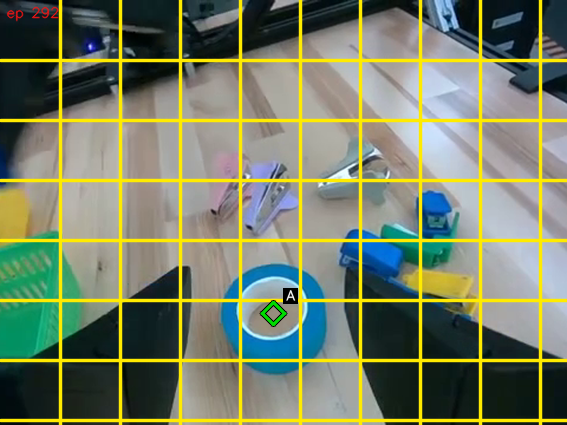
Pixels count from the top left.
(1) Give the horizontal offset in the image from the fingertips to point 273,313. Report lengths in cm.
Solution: 1.4 to the right
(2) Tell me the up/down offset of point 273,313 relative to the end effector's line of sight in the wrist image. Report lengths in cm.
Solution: 9.0 down
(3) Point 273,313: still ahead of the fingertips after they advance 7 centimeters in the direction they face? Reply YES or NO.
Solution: YES
